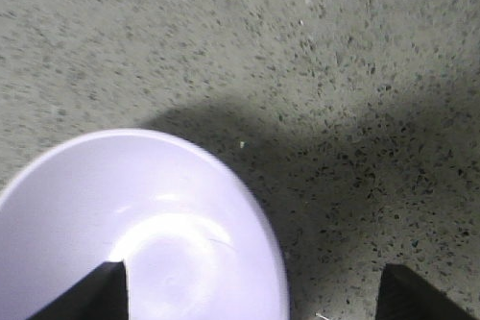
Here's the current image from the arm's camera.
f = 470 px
Operator: How far in front of the tool tip does the bowl sit along the gripper's axis, ignoring sideways offset? [inches] Digits only.
Robot: 3.5
Operator: How far left or right should I steer the arm to line up with the bowl? [inches] Digits only. Positive means right.
Robot: -1.9
